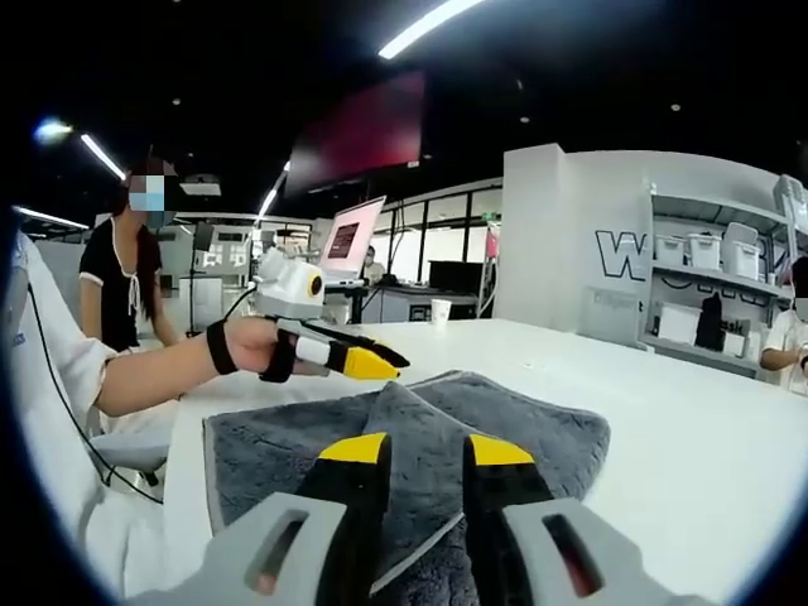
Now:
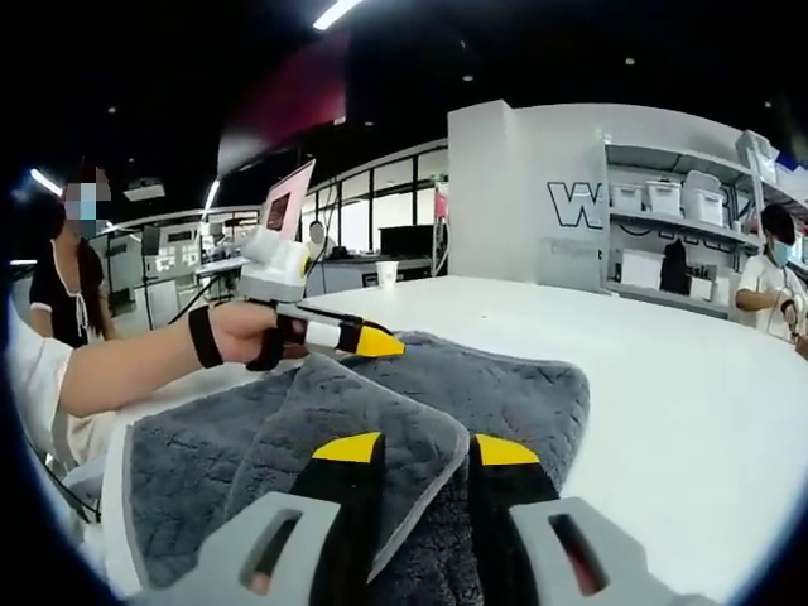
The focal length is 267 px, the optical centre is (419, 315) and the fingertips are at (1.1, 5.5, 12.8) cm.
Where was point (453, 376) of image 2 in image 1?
[503, 415]
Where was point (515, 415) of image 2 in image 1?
[549, 449]
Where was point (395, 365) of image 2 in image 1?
[456, 401]
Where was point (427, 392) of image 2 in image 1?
[481, 424]
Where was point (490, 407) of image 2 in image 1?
[531, 441]
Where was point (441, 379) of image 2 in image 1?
[493, 416]
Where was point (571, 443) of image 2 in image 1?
[590, 474]
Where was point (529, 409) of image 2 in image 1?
[560, 446]
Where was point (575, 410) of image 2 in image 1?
[595, 450]
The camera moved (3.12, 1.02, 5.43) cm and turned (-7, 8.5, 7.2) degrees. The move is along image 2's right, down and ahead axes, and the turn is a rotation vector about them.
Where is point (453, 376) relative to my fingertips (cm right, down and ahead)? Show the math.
Match in image 1: (503, 415)
Lens distortion: too large to triangulate
Depth ≈ 23.2 cm
Right of the camera ≈ 3.1 cm
Down from the camera ≈ 5.5 cm
Offset = (right, down, depth) − fingertips = (3.1, 5.5, 23.2) − (1.1, 5.5, 12.8) = (2.0, 0.0, 10.4) cm
If I closed now, would that point be between the fingertips? no
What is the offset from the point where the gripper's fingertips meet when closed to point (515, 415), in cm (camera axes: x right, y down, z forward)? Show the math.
Match in image 1: (549, 449)
Lens distortion: too large to triangulate
Depth ≈ 17.2 cm
Right of the camera ≈ 6.9 cm
Down from the camera ≈ 7.2 cm
Offset = (right, down, depth) − fingertips = (6.9, 7.2, 17.2) − (1.1, 5.5, 12.8) = (5.8, 1.7, 4.4) cm
If I closed now, would that point be between the fingertips? no
